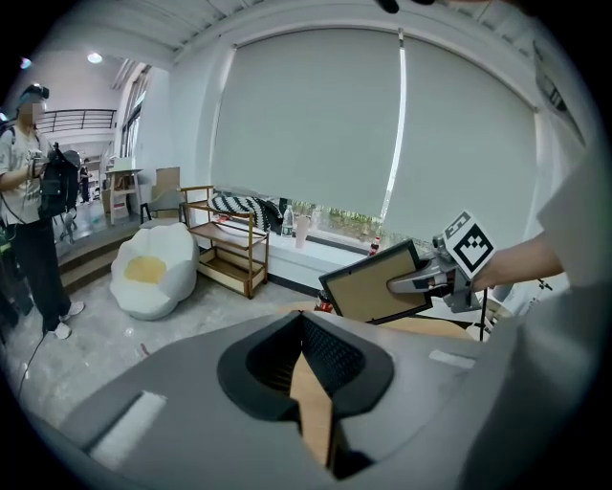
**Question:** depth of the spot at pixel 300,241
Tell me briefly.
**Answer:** 119.1 centimetres from the camera.

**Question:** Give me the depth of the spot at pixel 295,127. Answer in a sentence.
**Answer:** The camera is 99.9 centimetres from the spot at pixel 295,127.

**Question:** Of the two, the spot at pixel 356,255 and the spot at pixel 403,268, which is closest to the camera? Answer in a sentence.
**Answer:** The spot at pixel 403,268 is closer.

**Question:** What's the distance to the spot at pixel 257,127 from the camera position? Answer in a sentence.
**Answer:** I'd estimate 108.0 centimetres.

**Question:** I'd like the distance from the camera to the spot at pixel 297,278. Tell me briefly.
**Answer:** Estimated at 123.6 centimetres.

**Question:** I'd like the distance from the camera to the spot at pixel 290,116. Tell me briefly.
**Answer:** Estimated at 97.4 centimetres.

